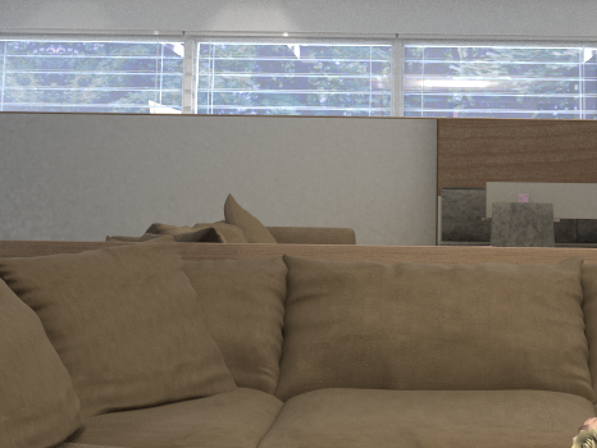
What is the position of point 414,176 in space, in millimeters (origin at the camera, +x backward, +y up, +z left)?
(-2850, 119, -290)

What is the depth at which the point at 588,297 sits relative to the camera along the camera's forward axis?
2580 mm

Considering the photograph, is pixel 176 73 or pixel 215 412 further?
pixel 176 73

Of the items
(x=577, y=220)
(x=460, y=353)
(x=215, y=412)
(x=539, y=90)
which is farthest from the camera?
(x=539, y=90)

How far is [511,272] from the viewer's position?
2596 mm

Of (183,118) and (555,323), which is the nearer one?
(555,323)

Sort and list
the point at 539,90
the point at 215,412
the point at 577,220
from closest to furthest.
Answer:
1. the point at 215,412
2. the point at 577,220
3. the point at 539,90

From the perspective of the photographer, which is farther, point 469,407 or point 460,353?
point 460,353

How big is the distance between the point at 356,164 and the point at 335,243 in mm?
204

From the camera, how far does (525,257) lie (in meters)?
2.83

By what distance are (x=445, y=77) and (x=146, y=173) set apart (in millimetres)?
6762

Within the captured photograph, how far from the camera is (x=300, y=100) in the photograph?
374 inches

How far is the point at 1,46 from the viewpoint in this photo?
9.73 meters

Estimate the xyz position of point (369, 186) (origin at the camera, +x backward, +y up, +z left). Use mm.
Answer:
(-2860, 94, -178)

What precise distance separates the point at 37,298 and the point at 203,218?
0.69 metres

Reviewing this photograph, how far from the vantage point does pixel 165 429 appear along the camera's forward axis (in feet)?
7.01

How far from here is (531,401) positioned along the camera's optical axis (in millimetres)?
2354

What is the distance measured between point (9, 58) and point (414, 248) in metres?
7.53

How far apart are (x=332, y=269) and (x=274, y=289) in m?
0.14

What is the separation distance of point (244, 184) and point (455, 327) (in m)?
0.70

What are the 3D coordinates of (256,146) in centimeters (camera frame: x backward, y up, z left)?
(-288, 20, 10)

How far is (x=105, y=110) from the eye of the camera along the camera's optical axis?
966cm

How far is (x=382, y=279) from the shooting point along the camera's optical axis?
2.58m
